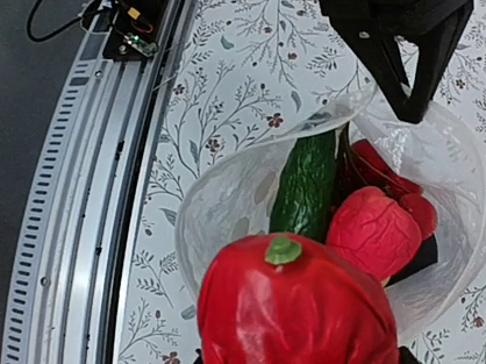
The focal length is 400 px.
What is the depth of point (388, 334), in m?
0.080
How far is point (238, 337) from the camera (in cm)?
7.3
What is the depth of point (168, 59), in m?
0.493
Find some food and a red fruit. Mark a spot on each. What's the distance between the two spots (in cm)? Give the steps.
Food: at (297, 328), depth ≈ 7.2 cm
Red fruit: at (372, 230), depth ≈ 25.2 cm
Offset across the image ≈ 4.9 cm
Depth offset = 25.2 - 7.2 = 18.0 cm
Straight-line distance = √(offset across the image² + depth offset²) = √(4.9² + 18.0²) = 18.7 cm
